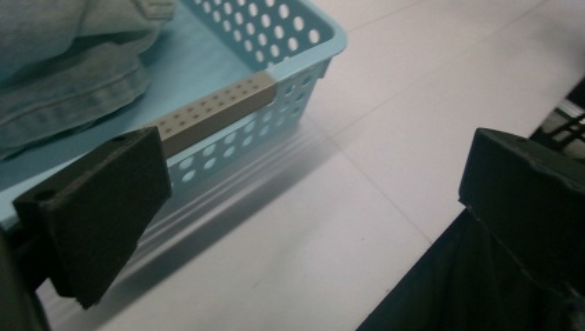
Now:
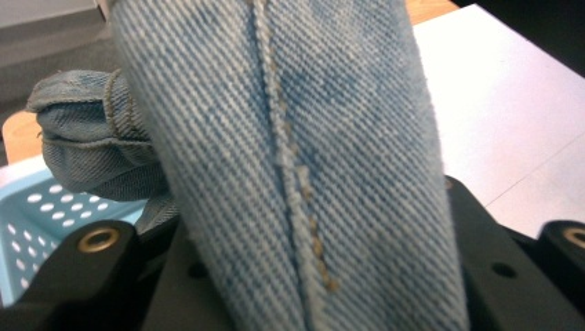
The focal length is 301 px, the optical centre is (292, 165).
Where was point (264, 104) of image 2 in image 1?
out of view
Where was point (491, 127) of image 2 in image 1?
out of view
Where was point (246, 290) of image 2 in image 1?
out of view
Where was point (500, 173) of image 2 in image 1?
out of view
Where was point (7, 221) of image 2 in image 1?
out of view
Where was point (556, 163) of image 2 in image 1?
out of view
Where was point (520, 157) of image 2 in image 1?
out of view
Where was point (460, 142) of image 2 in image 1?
out of view
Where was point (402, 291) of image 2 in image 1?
out of view
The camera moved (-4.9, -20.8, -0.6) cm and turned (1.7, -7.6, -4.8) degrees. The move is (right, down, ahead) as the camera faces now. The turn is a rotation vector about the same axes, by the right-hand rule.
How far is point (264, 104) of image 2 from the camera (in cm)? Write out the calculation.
In image 1: out of view, so can't triangulate
Depth by eye: about 5.7 cm
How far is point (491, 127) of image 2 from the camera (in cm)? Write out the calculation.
In image 1: out of view, so can't triangulate
Depth by eye: about 41.8 cm
